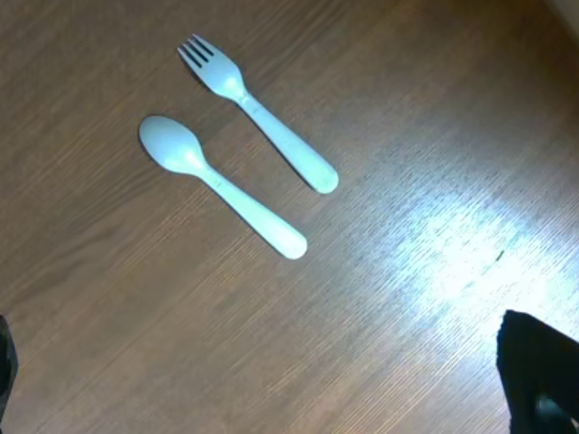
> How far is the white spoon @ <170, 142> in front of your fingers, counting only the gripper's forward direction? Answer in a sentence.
It's 257 millimetres.
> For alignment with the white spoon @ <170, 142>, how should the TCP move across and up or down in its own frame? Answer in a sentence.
Move the gripper 56 millimetres to the left and 58 millimetres down.
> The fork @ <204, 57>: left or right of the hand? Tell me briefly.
The fork? left.
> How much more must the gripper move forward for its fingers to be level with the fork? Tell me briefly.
283 millimetres along the approach axis.
